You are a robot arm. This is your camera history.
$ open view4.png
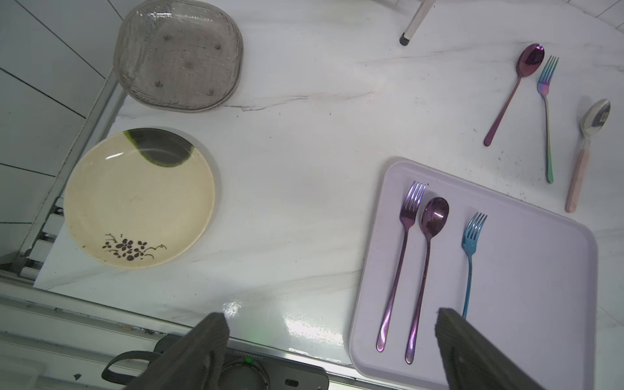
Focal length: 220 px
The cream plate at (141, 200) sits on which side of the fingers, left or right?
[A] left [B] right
A
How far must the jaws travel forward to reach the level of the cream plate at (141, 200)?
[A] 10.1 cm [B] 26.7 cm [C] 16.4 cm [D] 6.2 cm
C
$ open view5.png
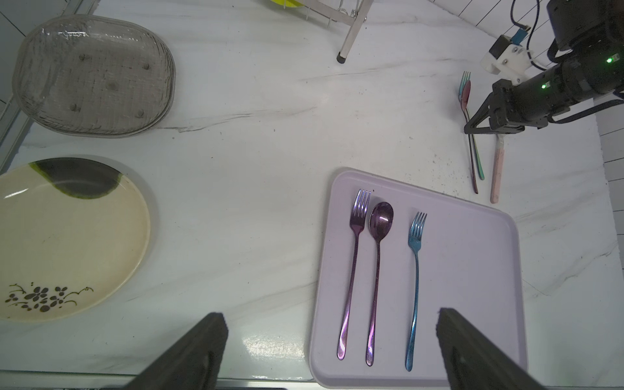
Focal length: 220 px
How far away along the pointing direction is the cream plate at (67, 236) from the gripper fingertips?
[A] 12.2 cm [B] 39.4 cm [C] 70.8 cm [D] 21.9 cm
A
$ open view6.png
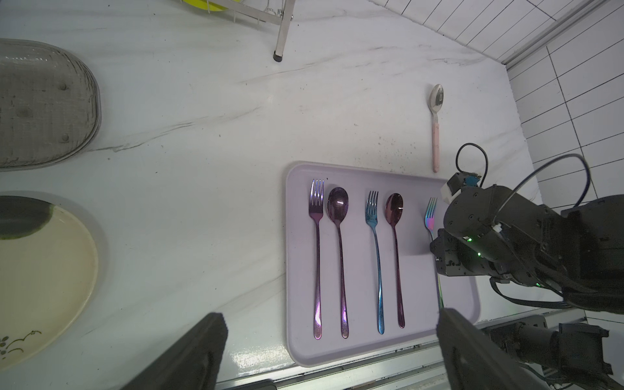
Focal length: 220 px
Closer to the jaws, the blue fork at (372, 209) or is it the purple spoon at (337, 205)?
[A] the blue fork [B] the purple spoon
B
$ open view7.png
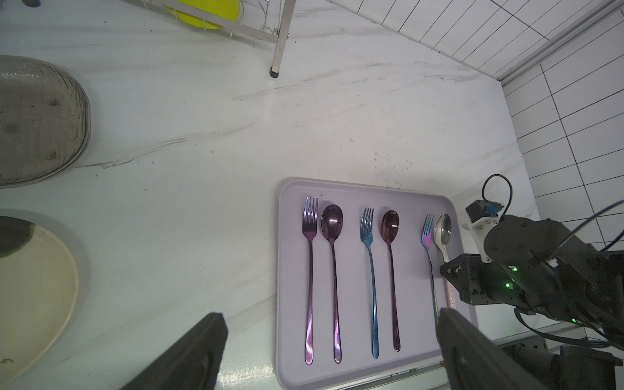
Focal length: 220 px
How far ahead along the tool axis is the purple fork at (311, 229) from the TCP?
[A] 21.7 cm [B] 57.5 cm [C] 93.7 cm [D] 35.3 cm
A
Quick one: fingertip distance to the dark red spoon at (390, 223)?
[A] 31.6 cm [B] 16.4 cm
A
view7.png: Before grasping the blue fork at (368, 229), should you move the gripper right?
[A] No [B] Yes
B
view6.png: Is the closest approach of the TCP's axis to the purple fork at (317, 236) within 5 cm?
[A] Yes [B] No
B
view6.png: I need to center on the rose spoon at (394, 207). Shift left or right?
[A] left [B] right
B
